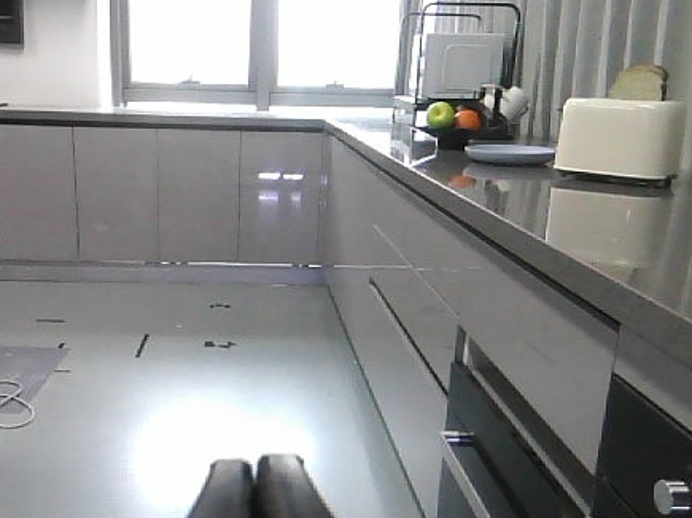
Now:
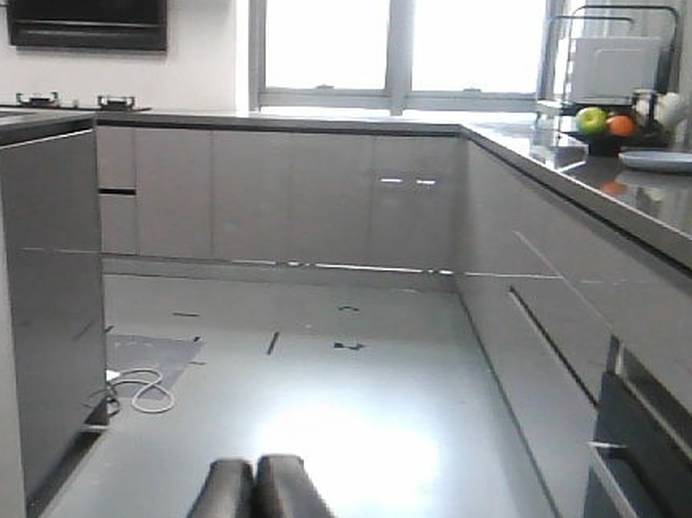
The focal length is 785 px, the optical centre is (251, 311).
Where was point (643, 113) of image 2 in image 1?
[489, 107]
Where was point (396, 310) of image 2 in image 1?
[269, 306]
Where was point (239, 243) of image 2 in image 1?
[107, 243]
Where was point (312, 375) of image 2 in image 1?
[183, 377]
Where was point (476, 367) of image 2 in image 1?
[345, 360]
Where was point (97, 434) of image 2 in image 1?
out of view
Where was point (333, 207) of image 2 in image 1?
[202, 204]
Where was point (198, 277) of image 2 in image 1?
[65, 279]
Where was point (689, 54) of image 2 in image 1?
[530, 49]
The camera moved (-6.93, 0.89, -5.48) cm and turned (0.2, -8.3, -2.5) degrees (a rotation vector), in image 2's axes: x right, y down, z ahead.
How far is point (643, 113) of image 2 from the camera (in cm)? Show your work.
In image 1: (489, 107)
Lens distortion: small
Corrected for the turn = (489, 107) rotated by (-0.2, 8.3, 2.5) degrees = (629, 112)
Parallax in x = 629 - 643 = -14 px
Pixels from centre = 629 - 251 = 378 px
Depth = (focal length * move right - pixels from centre * move ahead) / parallax = (785 * (-6.93) - 378 * (-5.48)) / (-14) = (-5440.05 - (-2071.44)) / (-14) = -3368.61 / (-14) = 240.6 cm
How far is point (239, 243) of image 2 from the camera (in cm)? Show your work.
In image 1: (107, 243)
Lens distortion: small
Corrected for the turn = (107, 243) rotated by (-0.2, 8.3, 2.5) degrees = (225, 243)
Parallax in x = 225 - 239 = -14 px
Pixels from centre = 225 - 251 = -26 px
Depth = (focal length * move right - pixels from centre * move ahead) / parallax = (785 * (-6.93) - (-26) * (-5.48)) / (-14) = (-5440.05 - 142.48) / (-14) = -5582.53 / (-14) = 398.8 cm
